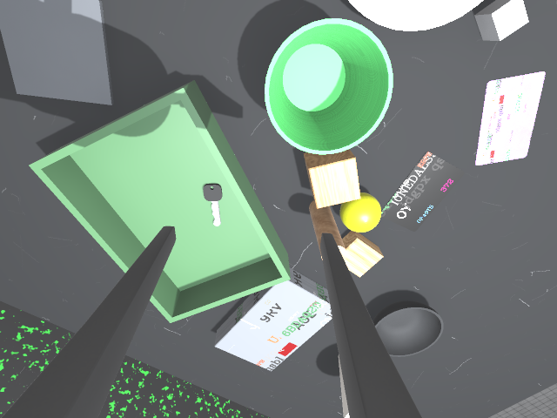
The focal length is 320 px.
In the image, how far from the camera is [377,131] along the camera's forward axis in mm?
318

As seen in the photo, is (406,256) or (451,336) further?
(451,336)

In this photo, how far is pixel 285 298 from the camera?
385 millimetres

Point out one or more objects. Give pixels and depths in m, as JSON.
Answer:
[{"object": "ball", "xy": [361, 213], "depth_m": 0.317}, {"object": "tile", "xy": [57, 49], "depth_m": 0.267}, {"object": "cup", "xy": [328, 86], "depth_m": 0.291}, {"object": "tray", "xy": [168, 191], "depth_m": 0.337}, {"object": "block", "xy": [332, 178], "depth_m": 0.293}, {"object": "cylinder", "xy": [325, 225], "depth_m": 0.303}]

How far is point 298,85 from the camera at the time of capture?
29.0 centimetres

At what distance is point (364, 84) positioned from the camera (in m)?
0.26

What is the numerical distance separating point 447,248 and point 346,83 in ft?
0.81

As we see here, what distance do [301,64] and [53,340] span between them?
610 millimetres

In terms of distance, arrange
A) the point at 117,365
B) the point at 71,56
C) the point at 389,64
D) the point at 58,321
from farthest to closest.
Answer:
1. the point at 58,321
2. the point at 71,56
3. the point at 389,64
4. the point at 117,365

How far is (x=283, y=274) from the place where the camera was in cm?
34.4

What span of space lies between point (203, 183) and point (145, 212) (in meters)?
0.07

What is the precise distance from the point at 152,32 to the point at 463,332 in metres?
0.55

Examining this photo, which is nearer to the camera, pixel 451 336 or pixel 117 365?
pixel 117 365

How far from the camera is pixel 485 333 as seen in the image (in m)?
0.48

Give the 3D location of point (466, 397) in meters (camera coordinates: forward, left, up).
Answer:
(0.557, -0.331, -0.331)

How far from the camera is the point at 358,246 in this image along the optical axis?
359 mm

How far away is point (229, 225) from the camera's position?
1.183 ft

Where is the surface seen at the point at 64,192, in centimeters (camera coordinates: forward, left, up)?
(29.0, 19.5, 1.6)
